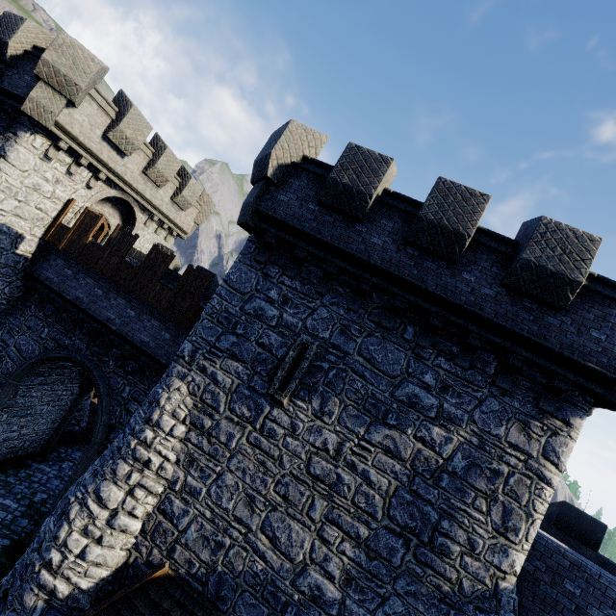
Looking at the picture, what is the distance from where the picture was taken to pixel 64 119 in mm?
11961

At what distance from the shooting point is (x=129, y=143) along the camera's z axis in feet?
46.5

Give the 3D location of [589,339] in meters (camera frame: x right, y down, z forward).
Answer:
(6.34, 0.70, 6.94)

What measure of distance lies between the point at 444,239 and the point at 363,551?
7587 millimetres

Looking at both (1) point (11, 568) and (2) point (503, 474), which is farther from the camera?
(1) point (11, 568)

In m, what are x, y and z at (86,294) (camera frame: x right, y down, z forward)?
(-9.35, -0.59, 12.98)

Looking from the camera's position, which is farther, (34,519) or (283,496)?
(34,519)

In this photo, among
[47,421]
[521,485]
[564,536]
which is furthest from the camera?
[47,421]

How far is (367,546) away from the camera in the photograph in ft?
23.4

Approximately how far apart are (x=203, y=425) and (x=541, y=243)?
9461mm

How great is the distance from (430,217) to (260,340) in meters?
5.44

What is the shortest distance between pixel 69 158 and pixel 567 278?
18116 mm

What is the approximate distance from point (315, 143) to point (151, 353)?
9.54 meters

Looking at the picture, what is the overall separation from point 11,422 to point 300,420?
48.4 ft

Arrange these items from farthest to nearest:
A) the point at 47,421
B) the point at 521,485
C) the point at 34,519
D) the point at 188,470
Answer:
the point at 47,421 > the point at 34,519 > the point at 188,470 > the point at 521,485

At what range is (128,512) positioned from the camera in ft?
25.6

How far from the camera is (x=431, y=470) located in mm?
7273

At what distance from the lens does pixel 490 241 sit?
7.72 metres

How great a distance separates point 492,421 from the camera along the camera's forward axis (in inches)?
288

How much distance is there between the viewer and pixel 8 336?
1367 centimetres

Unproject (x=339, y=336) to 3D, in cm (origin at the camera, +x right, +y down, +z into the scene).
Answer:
(84, 76, 826)

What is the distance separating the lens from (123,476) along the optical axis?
26.1ft

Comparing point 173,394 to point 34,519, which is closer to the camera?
point 173,394
